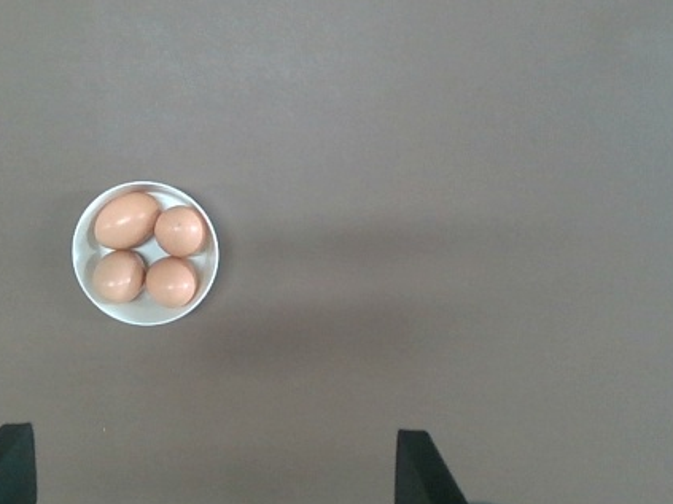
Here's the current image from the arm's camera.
- For a 20 centimetres opening, is the bowl narrow enough? Answer yes or no.
- Yes.
- How wide should I open the fingers to get around the topmost egg? A rough figure will do. Say it as you would aloud.
- Five centimetres.
- what is distance between the topmost egg at [124, 223] and the bowl at [142, 310]
A rough figure will do. Say it as you would aloud.
- Eight centimetres.
